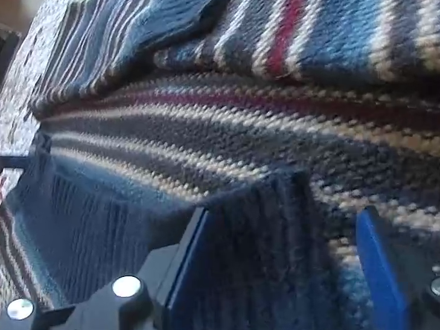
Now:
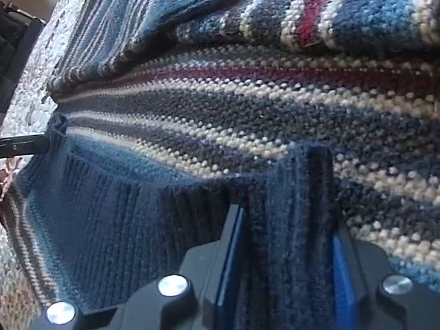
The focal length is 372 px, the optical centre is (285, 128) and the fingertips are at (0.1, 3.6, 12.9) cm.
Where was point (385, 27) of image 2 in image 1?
[346, 65]
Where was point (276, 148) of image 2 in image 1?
[249, 171]
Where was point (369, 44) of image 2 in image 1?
[333, 78]
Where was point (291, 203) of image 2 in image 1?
[282, 223]
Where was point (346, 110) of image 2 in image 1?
[312, 136]
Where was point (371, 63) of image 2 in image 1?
[336, 93]
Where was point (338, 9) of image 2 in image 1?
[305, 44]
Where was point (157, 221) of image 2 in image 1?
[144, 240]
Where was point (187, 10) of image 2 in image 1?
[164, 38]
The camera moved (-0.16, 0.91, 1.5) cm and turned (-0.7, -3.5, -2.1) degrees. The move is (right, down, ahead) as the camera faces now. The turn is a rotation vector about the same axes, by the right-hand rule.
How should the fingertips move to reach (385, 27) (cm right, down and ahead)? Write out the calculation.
Same point in image 1: (346, 65)
Lens distortion: too large to triangulate
Estimated depth ≈ 11.3 cm
Right of the camera ≈ 3.2 cm
Down from the camera ≈ -3.2 cm
Offset = (right, down, depth) - fingertips = (3.2, -3.2, 11.3) - (0.1, 3.6, 12.9) = (3.1, -6.8, -1.6) cm
Between the fingers? no
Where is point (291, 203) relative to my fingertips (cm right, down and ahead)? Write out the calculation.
Same point in image 1: (282, 223)
Lens distortion: too large to triangulate
Estimated depth ≈ 12.4 cm
Right of the camera = (x - centre x) · depth / focal length = (291 - 285) · 12.4 / 372 = 0.2 cm
Down from the camera = (y - centre y) · depth / focal length = (203 - 128) · 12.4 / 372 = 2.5 cm
Offset = (right, down, depth) - fingertips = (0.2, 2.5, 12.4) - (0.1, 3.6, 12.9) = (0.1, -1.1, -0.5) cm
Between the fingers? maybe
